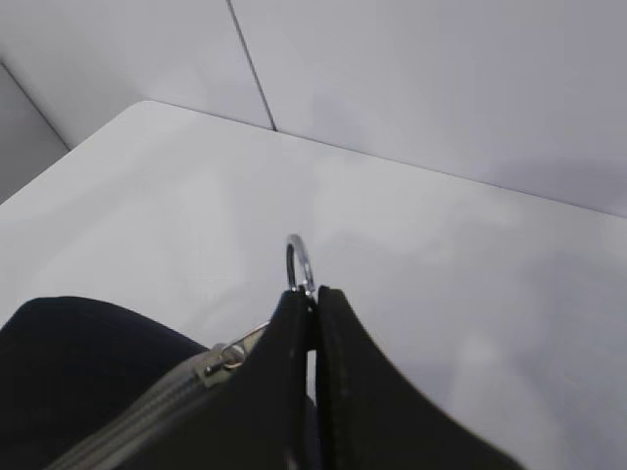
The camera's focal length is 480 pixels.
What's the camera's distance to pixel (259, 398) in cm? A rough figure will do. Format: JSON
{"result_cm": 7}

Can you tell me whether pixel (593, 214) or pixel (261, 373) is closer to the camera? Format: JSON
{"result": "pixel (261, 373)"}

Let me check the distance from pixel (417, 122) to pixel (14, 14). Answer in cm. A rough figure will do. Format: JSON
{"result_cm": 71}

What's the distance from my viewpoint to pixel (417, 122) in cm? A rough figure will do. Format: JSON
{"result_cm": 43}

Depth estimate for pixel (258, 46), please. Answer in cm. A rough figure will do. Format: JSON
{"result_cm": 48}

